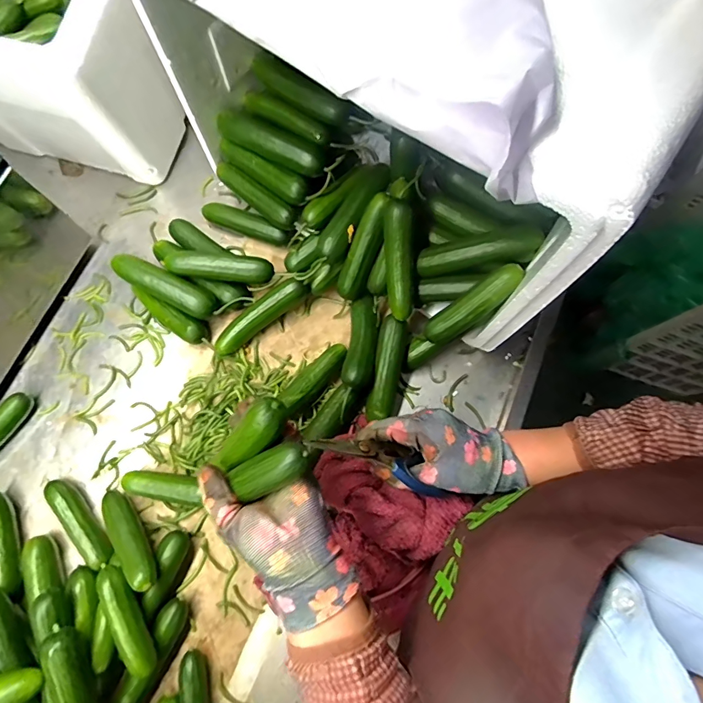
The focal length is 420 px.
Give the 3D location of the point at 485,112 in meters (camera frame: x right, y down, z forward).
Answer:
(0.072, -0.129, 0.225)

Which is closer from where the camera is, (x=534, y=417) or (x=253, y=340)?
(x=253, y=340)

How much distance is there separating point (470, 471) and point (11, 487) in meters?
0.51

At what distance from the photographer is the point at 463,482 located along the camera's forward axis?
1.170 ft

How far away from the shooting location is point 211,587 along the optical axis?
0.45 m

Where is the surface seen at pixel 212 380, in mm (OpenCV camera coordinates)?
(-169, 35, 509)

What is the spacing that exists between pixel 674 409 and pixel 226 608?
471 millimetres

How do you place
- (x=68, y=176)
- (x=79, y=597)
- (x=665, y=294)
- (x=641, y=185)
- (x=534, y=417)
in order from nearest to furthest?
(x=641, y=185) < (x=79, y=597) < (x=68, y=176) < (x=665, y=294) < (x=534, y=417)

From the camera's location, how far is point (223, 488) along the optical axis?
32.3 cm

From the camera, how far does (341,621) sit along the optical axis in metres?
0.30

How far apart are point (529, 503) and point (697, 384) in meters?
1.19

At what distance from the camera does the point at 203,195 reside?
58.4 cm

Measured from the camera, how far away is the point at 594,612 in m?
0.22

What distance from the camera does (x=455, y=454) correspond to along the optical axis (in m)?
0.35

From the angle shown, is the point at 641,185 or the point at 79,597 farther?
the point at 79,597

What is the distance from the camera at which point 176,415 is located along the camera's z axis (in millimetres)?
499

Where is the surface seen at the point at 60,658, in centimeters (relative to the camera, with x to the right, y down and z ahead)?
(-25.9, 27.4, 37.3)

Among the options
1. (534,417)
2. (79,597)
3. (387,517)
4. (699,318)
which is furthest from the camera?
(534,417)

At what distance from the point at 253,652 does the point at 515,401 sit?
0.40 m

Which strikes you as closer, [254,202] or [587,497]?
[587,497]

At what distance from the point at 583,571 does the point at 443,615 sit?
13.5 centimetres

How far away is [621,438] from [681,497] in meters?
0.10

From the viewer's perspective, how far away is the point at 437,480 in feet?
1.17
